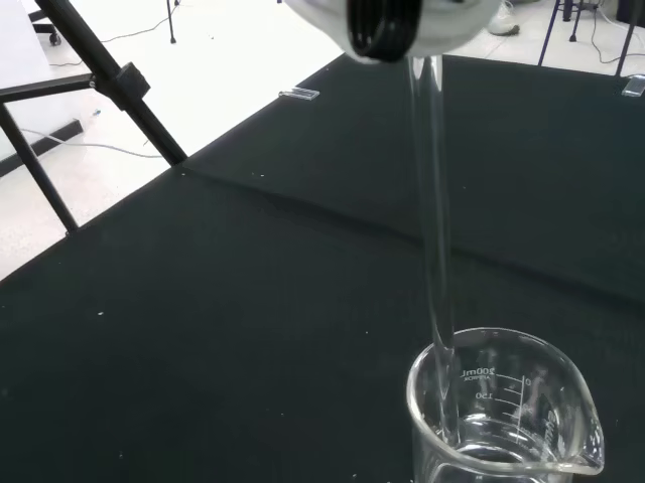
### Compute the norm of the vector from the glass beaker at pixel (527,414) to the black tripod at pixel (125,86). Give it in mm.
467

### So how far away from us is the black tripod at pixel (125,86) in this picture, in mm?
579

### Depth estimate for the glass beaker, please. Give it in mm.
276

